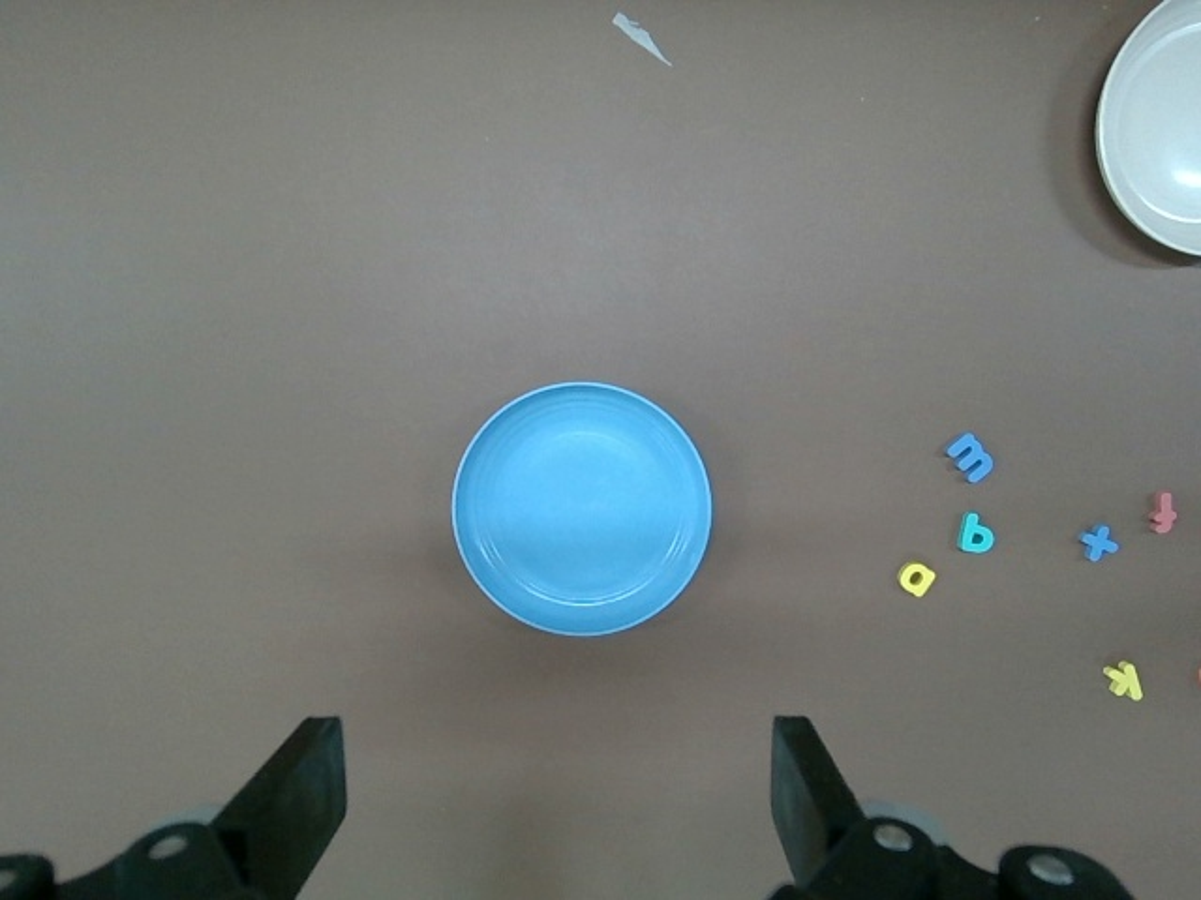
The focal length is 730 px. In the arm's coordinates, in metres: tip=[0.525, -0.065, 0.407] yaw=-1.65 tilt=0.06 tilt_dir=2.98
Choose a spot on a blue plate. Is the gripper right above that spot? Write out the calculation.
Blue plate: pixel (582, 507)
Spot straight below the gripper: (596, 458)
Gap right in the image ~ -0.011 m
Gap up in the image ~ -0.038 m
Image right, in the arm's axes = (cos(yaw), sin(yaw)) = (cos(-1.65), sin(-1.65)) = (-0.079, -0.997)
Image up, in the arm's axes = (-sin(yaw), cos(yaw)) = (0.997, -0.079)
Move = gap right * image right + gap up * image up = -0.011 * (-0.079, -0.997) + (-0.038) * (0.997, -0.079) = (-0.037, 0.014) m
Target = tip + move = (0.525, -0.065) + (-0.037, 0.014) = (0.488, -0.051) m
Length of the move = sqrt((-0.037)**2 + 0.014**2) = 0.040 m
Lined up (within 0.02 m)? 0.040 >= 0.02, so no
